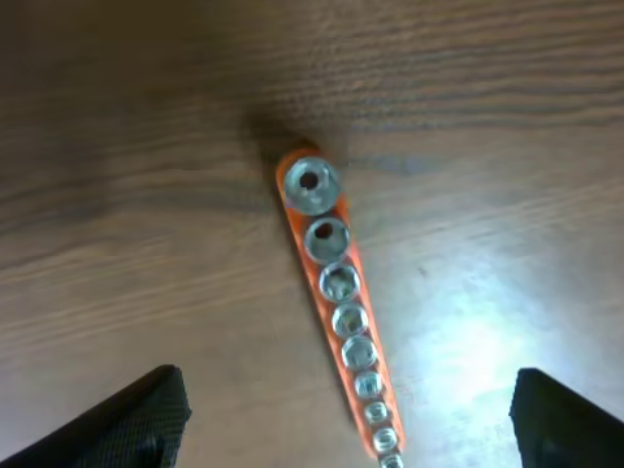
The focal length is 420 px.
[request] For this image, determine the depth of the orange socket rail @ (363, 290).
A: 1 cm
B: 3 cm
C: 14 cm
D: 6 cm
[reply] C
[request] The point at (524, 398) is how far from the camera?
A: 18 cm
B: 9 cm
[reply] B
[request] Out of the point at (401, 350) and the point at (95, 104), which one is the farther away?
A: the point at (95, 104)
B: the point at (401, 350)
[reply] B
[request] what is distance of the point at (544, 264) to the camera
A: 15 cm
B: 26 cm
C: 9 cm
[reply] A
[request] Could you tell me how far apart the orange socket rail @ (363, 290) and the point at (401, 350) really are?
A: 8 cm
B: 5 cm
C: 3 cm
[reply] C
[request] Could you estimate how far the point at (226, 339) is from the camera?
A: 8 cm
B: 15 cm
C: 5 cm
[reply] B
[request] Quick one: depth of the point at (390, 330)?
A: 26 cm
B: 9 cm
C: 15 cm
D: 43 cm
[reply] C
